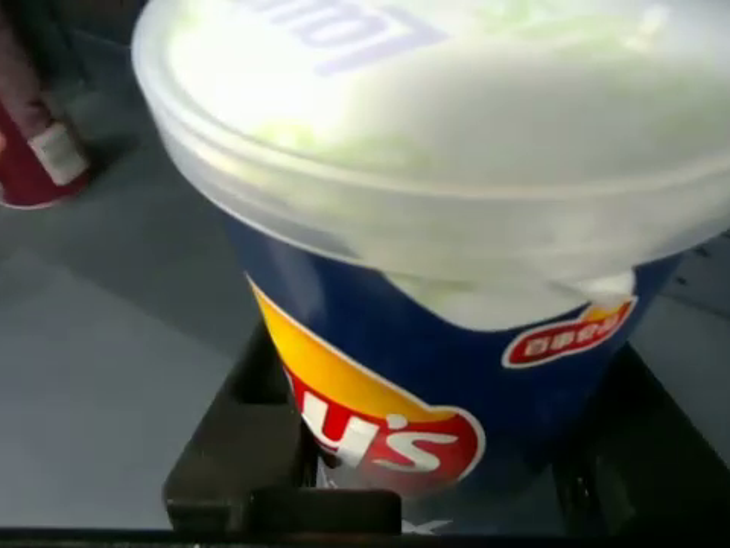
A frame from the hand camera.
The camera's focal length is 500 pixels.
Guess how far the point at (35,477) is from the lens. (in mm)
The camera is 228 millimeters from the point at (35,477).

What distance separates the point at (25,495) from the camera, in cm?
Close to 22 centimeters.

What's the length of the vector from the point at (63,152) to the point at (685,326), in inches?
15 inches

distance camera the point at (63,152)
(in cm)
Approximately 32 centimeters.

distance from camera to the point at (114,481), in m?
Roughly 0.23 meters from the viewpoint.

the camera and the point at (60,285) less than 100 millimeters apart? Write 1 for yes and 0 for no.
0

